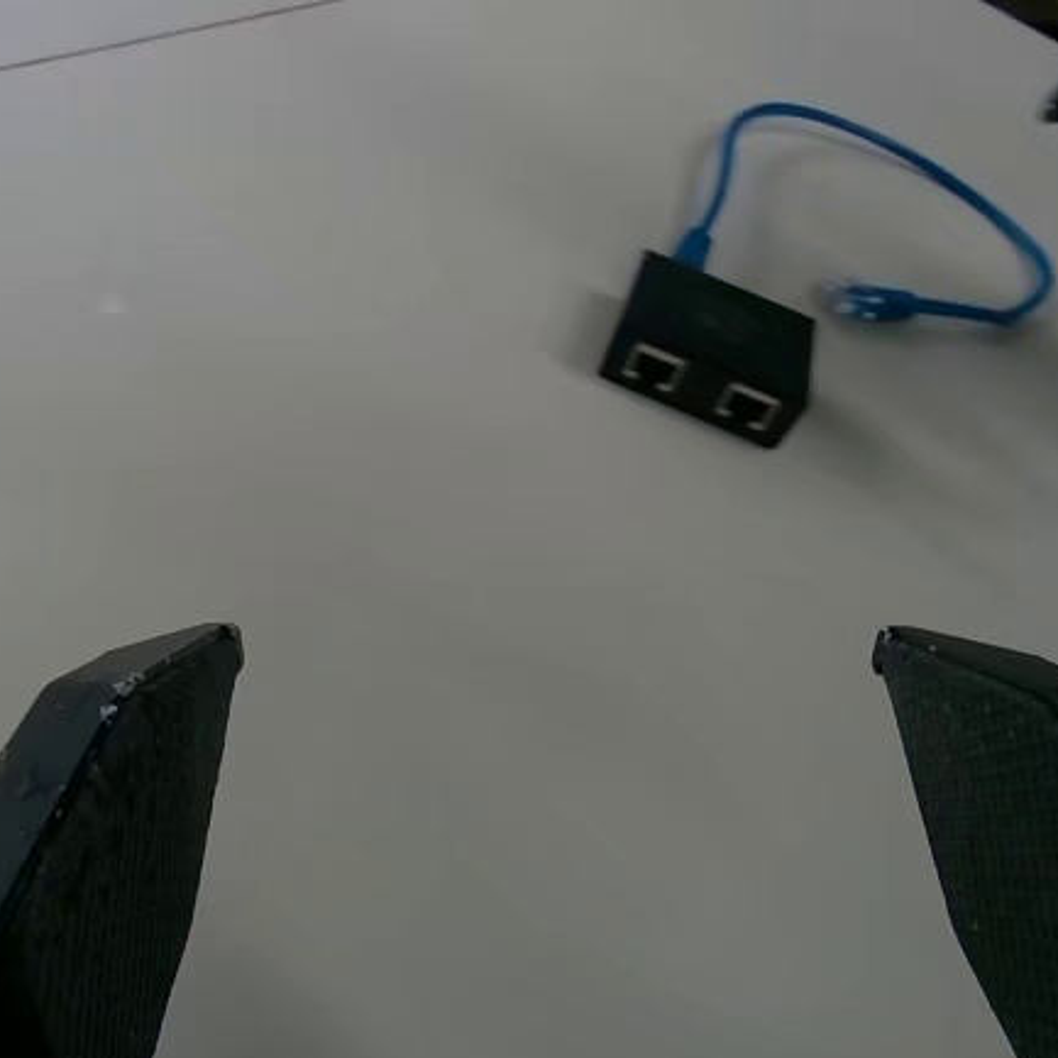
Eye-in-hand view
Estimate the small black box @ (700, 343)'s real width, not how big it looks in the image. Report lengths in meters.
I'd put it at 0.049 m.

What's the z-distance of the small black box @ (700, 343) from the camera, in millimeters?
That's 235 mm.

